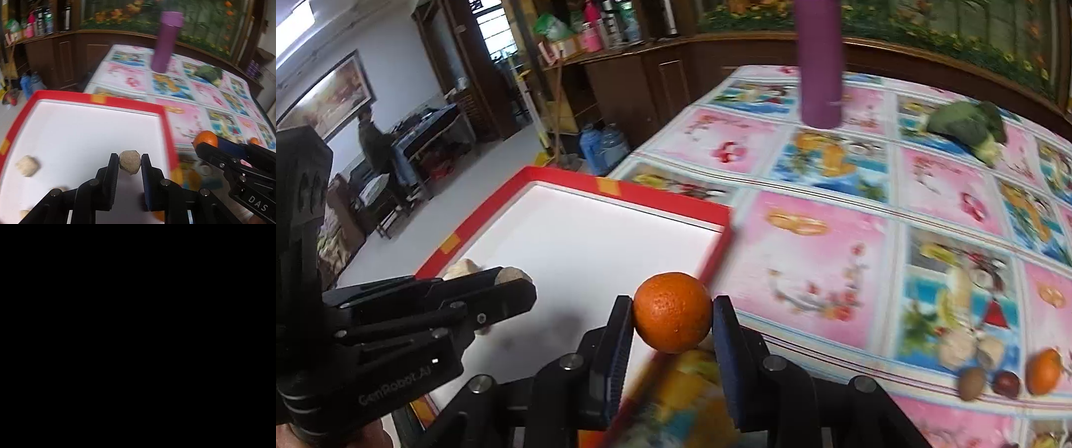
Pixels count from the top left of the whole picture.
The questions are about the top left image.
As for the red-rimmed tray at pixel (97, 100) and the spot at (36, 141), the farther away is the red-rimmed tray at pixel (97, 100).
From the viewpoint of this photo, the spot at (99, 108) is 24.4 cm away.
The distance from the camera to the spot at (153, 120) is 25.6 cm.
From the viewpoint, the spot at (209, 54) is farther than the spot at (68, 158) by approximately 102.2 cm.
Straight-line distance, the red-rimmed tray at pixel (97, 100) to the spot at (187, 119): 20.0 cm.
